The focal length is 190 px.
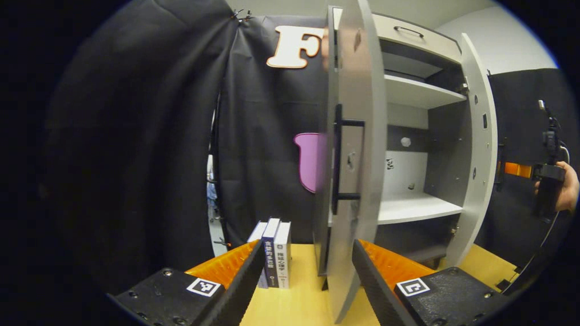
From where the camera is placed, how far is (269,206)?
78.4 centimetres

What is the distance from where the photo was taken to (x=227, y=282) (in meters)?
0.082

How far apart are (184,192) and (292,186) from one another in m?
0.444

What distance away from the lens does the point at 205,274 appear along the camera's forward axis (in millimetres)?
85

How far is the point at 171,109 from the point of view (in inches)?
19.53

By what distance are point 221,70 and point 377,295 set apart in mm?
861

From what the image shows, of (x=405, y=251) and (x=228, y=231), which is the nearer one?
(x=405, y=251)

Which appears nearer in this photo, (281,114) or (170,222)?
(170,222)

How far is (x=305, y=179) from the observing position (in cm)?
76.1

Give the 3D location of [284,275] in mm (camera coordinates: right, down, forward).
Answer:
(-29, 418, 497)

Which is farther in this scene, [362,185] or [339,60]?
[339,60]

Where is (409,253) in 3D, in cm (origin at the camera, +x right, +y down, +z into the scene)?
(41.6, 37.0, 47.3)

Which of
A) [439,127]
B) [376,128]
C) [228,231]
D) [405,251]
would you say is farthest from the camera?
[228,231]

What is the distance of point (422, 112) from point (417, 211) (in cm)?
49.3

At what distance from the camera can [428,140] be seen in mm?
620

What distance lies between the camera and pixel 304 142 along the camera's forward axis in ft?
2.421

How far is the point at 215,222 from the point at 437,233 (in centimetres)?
97.4

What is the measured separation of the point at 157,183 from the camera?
19.16 inches

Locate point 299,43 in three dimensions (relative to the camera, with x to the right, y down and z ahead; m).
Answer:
(0.026, -0.622, 0.674)

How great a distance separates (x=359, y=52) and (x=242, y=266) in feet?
0.966

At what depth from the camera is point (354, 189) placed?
0.224 meters

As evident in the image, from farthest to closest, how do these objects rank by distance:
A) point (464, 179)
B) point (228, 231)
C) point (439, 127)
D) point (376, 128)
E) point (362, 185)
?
point (228, 231), point (439, 127), point (464, 179), point (362, 185), point (376, 128)

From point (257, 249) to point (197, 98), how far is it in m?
0.666
